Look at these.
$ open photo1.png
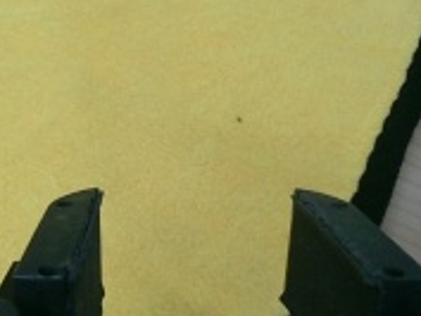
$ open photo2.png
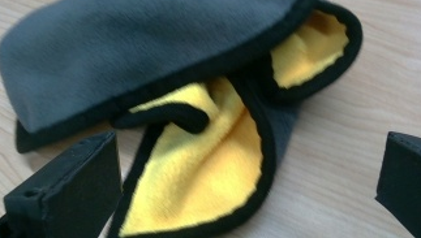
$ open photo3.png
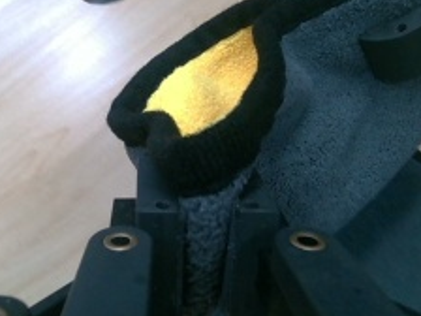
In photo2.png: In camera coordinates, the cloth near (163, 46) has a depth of 5.7 in.
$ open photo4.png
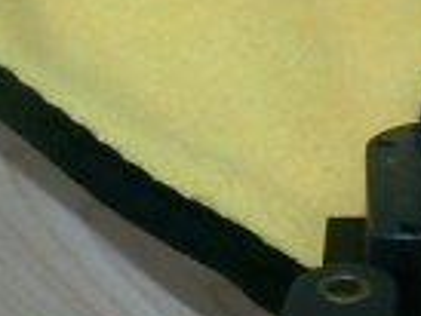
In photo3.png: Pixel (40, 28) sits 12.6 in from the camera.
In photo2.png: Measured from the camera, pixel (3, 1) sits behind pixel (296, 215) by 6.2 in.
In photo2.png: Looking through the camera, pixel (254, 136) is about 6.0 in away.
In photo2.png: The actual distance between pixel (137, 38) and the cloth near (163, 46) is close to 0.5 in.
